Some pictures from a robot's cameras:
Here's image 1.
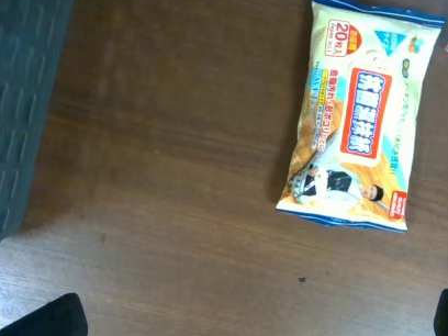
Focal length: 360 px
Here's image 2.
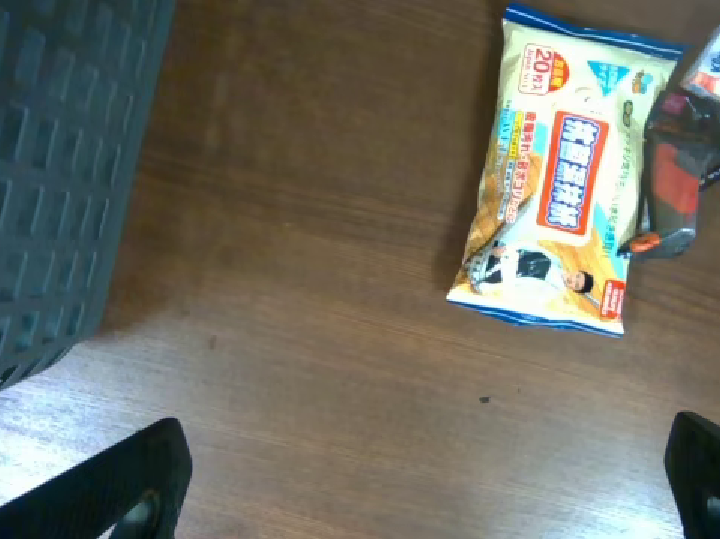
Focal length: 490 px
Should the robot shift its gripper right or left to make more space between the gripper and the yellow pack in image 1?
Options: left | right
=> left
